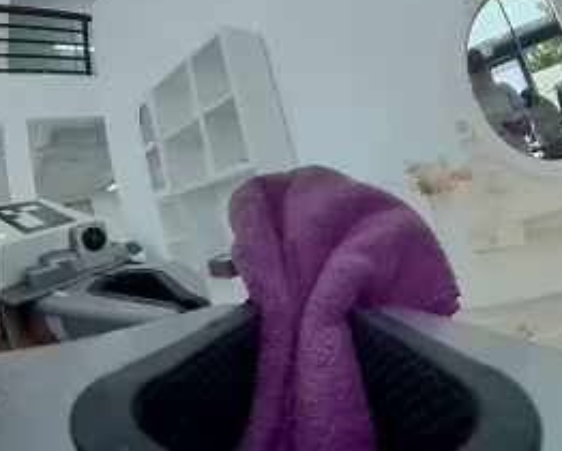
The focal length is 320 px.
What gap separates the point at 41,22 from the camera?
2677 millimetres

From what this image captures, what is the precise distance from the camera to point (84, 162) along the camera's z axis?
384.7 cm

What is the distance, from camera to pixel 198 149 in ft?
5.36

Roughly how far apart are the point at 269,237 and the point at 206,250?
5.982 feet

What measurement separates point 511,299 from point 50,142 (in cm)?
455.1

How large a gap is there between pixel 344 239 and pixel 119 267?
0.558 feet

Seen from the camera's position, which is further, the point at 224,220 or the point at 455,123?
the point at 224,220

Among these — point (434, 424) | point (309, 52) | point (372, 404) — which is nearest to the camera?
point (434, 424)

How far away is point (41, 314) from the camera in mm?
167

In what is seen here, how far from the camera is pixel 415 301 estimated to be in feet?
0.40

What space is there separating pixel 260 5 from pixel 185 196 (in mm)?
1122

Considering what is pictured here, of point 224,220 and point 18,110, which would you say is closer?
point 224,220

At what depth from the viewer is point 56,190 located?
157.16 inches

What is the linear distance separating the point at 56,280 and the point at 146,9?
2.69 m

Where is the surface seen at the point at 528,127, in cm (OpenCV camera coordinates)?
(77.2, -26.8, 81.1)

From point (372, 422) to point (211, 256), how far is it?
1.85 m

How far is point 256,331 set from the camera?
4.42 inches

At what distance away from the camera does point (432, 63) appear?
94.7cm

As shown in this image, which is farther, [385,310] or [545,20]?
[545,20]

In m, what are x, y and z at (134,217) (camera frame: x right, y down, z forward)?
(-1.266, -0.030, 2.721)

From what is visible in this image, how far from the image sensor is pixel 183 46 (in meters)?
1.84

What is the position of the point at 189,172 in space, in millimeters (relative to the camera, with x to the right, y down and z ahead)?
(-503, -276, 1739)

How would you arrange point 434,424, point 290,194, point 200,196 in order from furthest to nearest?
point 200,196
point 290,194
point 434,424
